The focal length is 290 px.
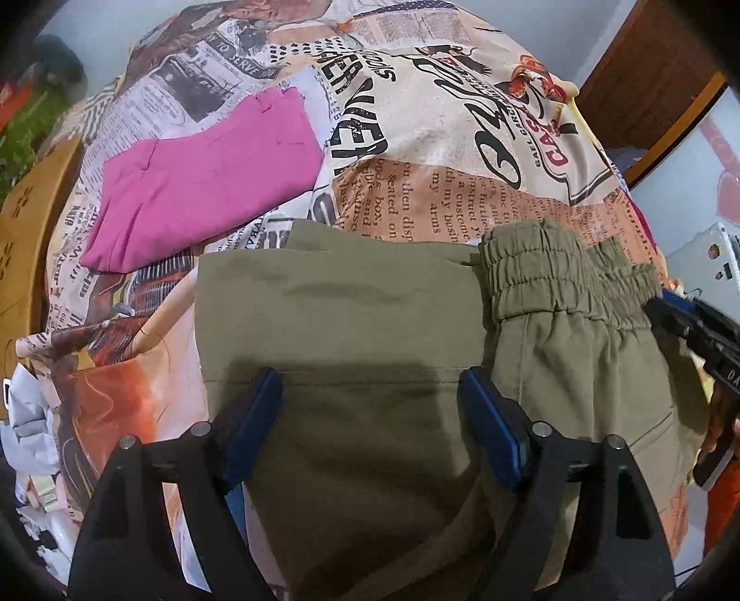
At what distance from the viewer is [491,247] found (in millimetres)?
129

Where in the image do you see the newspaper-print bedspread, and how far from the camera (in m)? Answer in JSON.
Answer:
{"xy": [463, 153], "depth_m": 0.196}

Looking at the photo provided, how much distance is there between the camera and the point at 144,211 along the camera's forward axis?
7.37 inches

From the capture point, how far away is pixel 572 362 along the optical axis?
9.7 centimetres

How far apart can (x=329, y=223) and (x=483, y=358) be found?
115 mm

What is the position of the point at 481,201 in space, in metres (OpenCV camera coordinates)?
(0.088, -0.078, 0.207)

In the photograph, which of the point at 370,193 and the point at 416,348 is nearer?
the point at 416,348

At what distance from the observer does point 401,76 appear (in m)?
0.213

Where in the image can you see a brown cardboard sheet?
(27, 222)

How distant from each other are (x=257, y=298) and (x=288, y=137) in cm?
16.2

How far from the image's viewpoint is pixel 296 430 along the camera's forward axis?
10.3cm

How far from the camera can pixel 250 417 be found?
0.078m

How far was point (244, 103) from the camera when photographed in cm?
23.9

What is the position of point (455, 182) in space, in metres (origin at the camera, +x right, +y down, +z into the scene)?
(0.063, -0.087, 0.195)

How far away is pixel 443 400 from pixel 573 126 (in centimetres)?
37.3

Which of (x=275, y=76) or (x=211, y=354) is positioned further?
(x=275, y=76)

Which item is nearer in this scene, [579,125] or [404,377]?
[404,377]

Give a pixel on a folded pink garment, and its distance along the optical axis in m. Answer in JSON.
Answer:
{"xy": [203, 185], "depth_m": 0.204}

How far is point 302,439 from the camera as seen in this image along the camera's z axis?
0.334ft

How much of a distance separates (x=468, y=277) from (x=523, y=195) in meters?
0.158
